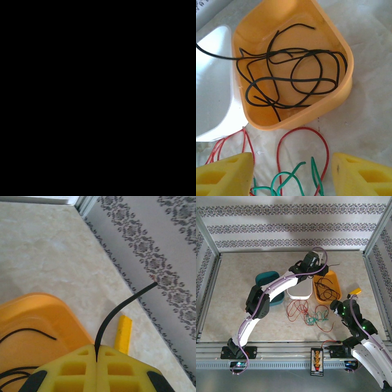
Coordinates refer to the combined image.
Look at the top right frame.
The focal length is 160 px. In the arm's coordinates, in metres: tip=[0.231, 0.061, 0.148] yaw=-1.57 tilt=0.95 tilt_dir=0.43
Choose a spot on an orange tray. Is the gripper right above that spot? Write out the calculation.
Orange tray: pixel (342, 96)
Where the gripper would land: (345, 161)
Error right in the image ≈ 0.014 m
Error up in the image ≈ 0.074 m
Image right, in the arm's axes = (cos(yaw), sin(yaw)) = (cos(-1.57), sin(-1.57)) = (0.001, -1.000)
Image up, in the arm's axes = (-sin(yaw), cos(yaw)) = (1.000, 0.001)
Move = error right · image right + error up · image up = 0.014 · (0.001, -1.000) + 0.074 · (1.000, 0.001) = (0.074, -0.014) m
Goal = tip + move = (0.231, 0.061) + (0.074, -0.014) = (0.305, 0.047) m
Length of the move = √(0.074² + (-0.014)²) = 0.075 m
Lined up (within 0.02 m)? 0.075 ≥ 0.02, so no
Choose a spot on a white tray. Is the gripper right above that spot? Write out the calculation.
White tray: pixel (201, 94)
Where the gripper would land: (345, 161)
Error right in the image ≈ -0.321 m
Error up in the image ≈ 0.157 m
Image right, in the arm's axes = (cos(yaw), sin(yaw)) = (cos(-1.57), sin(-1.57)) = (0.001, -1.000)
Image up, in the arm's axes = (-sin(yaw), cos(yaw)) = (1.000, 0.001)
Move = error right · image right + error up · image up = -0.321 · (0.001, -1.000) + 0.157 · (1.000, 0.001) = (0.157, 0.321) m
Goal = tip + move = (0.231, 0.061) + (0.157, 0.321) = (0.388, 0.382) m
Length of the move = √(0.157² + 0.321²) = 0.357 m
Lined up (within 0.02 m)? 0.357 ≥ 0.02, so no
